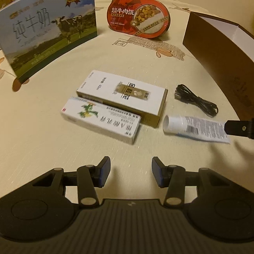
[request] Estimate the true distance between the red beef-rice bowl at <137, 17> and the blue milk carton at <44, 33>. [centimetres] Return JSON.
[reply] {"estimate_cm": 27.4}
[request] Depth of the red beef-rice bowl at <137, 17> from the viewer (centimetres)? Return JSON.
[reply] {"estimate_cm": 35.2}
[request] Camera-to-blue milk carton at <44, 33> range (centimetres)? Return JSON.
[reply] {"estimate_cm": 25.4}
